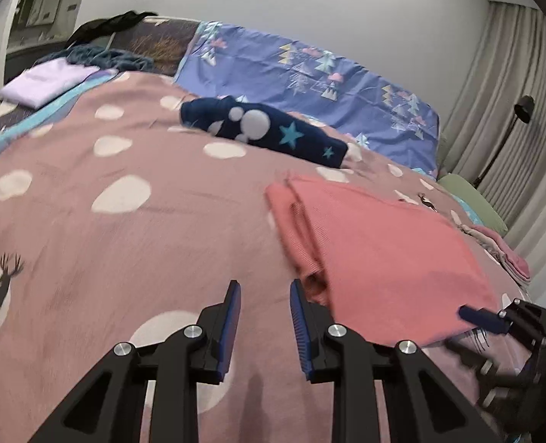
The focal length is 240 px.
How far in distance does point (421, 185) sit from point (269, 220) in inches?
31.56

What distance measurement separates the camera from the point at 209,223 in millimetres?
224

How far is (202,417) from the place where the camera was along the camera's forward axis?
0.10 m

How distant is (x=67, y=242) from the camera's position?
0.476 feet

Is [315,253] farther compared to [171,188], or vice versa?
[171,188]

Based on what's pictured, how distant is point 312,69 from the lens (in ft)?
3.10

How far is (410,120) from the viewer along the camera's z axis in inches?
42.77

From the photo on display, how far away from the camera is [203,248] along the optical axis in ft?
0.65

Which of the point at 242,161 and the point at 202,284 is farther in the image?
the point at 242,161

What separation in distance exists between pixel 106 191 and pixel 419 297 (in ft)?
1.23

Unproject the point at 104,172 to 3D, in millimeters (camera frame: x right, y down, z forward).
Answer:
(-209, -63, 233)

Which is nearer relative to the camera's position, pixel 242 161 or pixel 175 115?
pixel 242 161

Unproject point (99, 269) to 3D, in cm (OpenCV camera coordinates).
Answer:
(-13.4, 3.7, 14.3)

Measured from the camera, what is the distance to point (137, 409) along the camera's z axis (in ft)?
0.16

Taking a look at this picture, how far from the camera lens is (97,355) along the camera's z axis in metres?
0.10

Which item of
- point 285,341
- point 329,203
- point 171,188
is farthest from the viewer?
point 329,203

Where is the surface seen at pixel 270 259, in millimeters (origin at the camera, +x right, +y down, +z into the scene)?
(-2, 35, 212)

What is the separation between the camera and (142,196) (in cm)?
22.0

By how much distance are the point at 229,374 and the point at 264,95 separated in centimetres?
105.6

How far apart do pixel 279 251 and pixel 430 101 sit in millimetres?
1728

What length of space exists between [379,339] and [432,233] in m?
0.27

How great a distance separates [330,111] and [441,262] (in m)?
0.93

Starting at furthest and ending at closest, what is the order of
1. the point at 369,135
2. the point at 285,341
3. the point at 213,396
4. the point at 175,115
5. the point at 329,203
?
the point at 369,135, the point at 175,115, the point at 329,203, the point at 285,341, the point at 213,396
